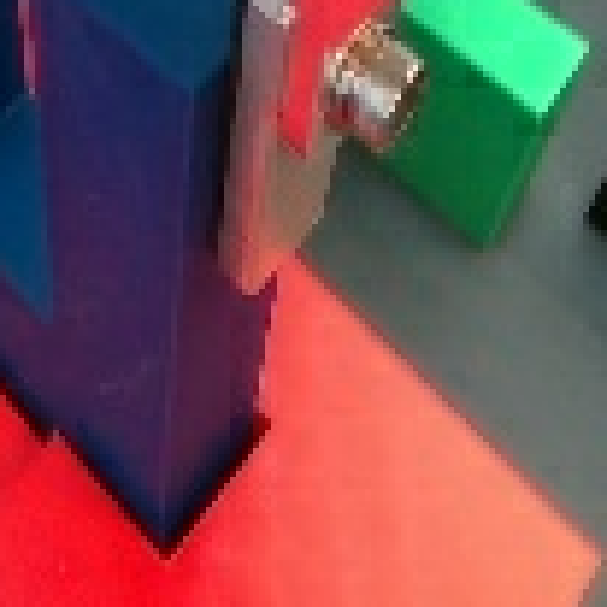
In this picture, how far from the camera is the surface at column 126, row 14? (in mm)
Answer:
121 millimeters
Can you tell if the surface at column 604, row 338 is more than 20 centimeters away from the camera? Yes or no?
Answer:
yes
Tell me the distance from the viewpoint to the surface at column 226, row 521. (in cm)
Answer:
18.8 centimeters
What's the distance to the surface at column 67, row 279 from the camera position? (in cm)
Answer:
16.2 centimeters
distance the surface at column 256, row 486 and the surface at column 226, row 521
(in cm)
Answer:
0.9 centimeters
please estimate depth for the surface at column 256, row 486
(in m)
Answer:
0.193 meters
